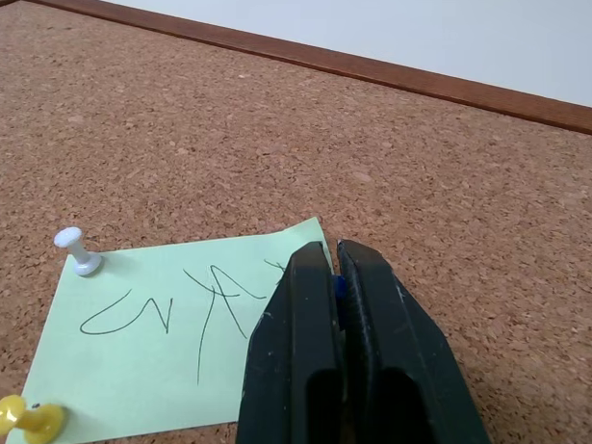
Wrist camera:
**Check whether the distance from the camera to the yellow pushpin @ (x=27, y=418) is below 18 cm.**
yes

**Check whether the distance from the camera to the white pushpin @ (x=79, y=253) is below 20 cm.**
yes

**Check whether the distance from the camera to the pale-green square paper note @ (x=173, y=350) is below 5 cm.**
no

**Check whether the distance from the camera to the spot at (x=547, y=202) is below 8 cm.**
no

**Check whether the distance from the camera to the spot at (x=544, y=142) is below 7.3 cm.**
no

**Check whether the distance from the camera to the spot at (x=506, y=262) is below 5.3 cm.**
no

